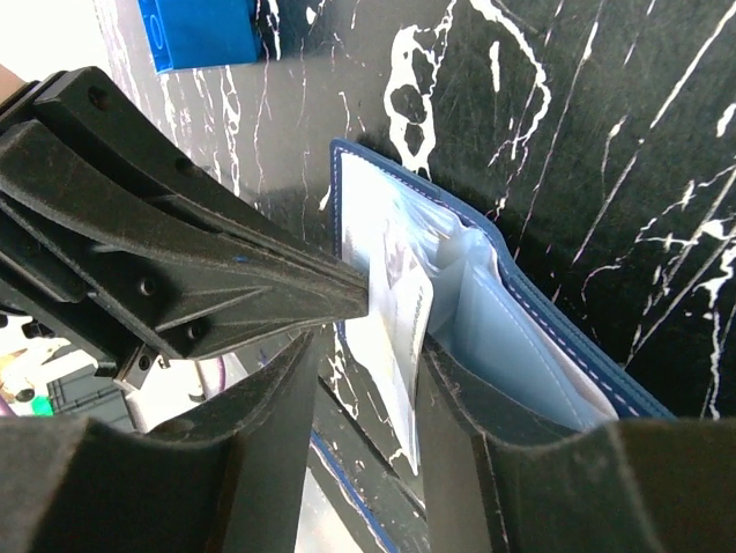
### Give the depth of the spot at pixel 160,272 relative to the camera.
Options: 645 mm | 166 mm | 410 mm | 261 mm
166 mm

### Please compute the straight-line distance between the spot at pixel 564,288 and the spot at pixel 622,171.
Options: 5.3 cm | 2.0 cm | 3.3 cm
3.3 cm

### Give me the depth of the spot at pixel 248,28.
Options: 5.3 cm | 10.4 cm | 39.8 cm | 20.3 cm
20.3 cm

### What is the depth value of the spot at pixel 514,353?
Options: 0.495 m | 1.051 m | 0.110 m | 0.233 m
0.110 m

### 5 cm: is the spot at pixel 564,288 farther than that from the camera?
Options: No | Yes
Yes

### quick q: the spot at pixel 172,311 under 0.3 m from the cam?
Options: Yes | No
Yes

